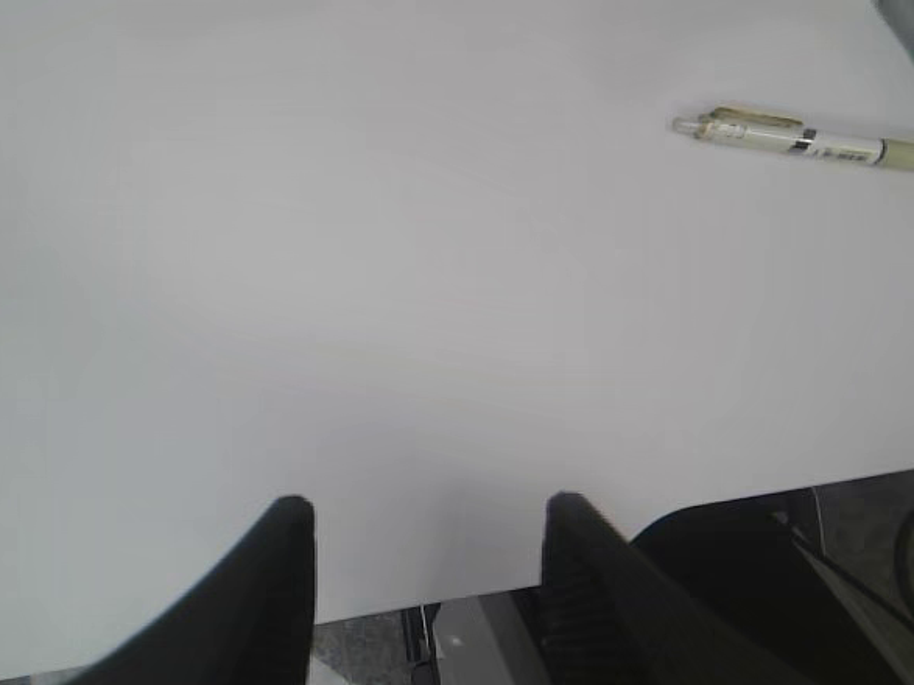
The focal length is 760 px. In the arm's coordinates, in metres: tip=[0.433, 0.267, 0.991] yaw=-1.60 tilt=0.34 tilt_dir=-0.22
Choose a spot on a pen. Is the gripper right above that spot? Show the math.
Pen: at (755, 131)
Spot straight below the gripper: (389, 403)
Offset right in the picture ≈ 0.162 m
Offset up in the picture ≈ 0.123 m
Picture right, in the arm's axes = (cos(yaw), sin(yaw)) = (cos(-1.60), sin(-1.60)) = (-0.029, -1.000)
Picture up, in the arm's axes = (-sin(yaw), cos(yaw)) = (1.000, -0.029)
Move = offset right · picture right + offset up · picture up = 0.162 · (-0.029, -1.000) + 0.123 · (1.000, -0.029) = (0.118, -0.166) m
Target = tip + move = (0.433, 0.267) + (0.118, -0.166) = (0.551, 0.101) m
Distance to move = √(0.118² + (-0.166)²) = 0.204 m
Lined up (within 0.02 m)? 0.204 ≥ 0.02, so no
